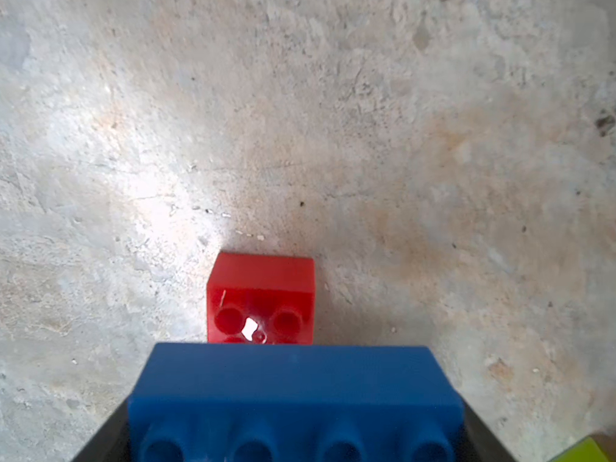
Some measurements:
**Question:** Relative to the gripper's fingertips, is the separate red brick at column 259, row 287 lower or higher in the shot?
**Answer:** higher

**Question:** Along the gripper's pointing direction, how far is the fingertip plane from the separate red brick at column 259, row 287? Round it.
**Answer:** ~0.03 meters

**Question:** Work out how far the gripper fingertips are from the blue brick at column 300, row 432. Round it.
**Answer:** ~0.03 meters

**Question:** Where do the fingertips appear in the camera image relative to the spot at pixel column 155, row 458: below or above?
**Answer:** above

